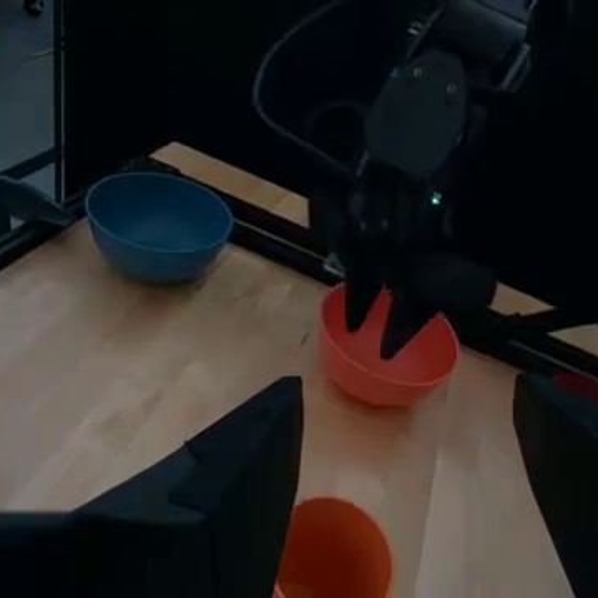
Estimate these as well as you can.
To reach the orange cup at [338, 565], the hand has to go left.
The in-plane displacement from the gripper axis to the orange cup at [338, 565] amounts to 24 millimetres left and 235 millimetres down.
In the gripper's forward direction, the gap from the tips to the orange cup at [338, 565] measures 184 millimetres.
